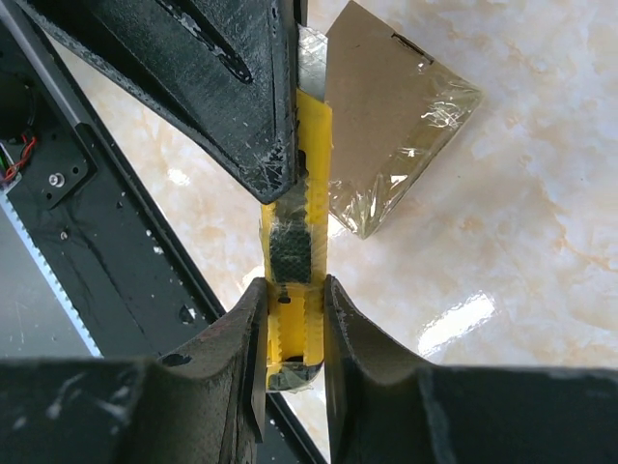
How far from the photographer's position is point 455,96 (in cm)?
21.9

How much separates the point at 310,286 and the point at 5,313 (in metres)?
0.42

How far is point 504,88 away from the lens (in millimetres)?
267

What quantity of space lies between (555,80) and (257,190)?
0.833 ft

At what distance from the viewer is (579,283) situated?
26.5 cm

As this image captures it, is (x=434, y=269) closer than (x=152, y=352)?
Yes

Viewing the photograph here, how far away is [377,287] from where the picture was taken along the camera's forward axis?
301 millimetres

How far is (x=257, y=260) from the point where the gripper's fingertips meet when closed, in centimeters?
18.1

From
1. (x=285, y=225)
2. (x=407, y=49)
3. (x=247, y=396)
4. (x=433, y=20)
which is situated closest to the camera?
(x=247, y=396)

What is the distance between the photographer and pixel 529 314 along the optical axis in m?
0.27

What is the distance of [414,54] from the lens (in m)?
0.22

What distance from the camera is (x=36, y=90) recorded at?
35.8 cm

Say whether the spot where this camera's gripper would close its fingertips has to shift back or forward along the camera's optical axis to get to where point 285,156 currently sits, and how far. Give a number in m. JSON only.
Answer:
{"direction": "back", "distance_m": 0.042}

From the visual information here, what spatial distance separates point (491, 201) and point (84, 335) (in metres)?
0.39

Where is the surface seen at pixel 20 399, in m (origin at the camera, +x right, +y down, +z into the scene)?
(-0.025, 0.014, 0.032)

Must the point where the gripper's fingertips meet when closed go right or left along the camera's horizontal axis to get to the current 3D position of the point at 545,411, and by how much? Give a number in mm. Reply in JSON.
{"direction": "right", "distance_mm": 24}

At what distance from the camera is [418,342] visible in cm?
29.6

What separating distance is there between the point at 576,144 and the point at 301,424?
0.30m

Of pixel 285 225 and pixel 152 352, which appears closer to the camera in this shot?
pixel 285 225

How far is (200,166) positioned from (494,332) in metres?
0.27

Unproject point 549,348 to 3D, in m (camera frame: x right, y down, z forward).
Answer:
(0.176, 0.082, 0.273)

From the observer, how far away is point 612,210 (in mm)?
256

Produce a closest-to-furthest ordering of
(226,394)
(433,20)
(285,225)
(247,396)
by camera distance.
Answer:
1. (226,394)
2. (247,396)
3. (285,225)
4. (433,20)

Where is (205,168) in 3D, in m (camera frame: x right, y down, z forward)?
(-0.091, -0.058, 0.331)

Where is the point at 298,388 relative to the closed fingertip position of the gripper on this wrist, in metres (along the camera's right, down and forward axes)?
(-0.001, 0.048, 0.019)

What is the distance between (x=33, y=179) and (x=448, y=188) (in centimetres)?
38.4

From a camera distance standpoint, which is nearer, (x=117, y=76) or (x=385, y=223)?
(x=117, y=76)
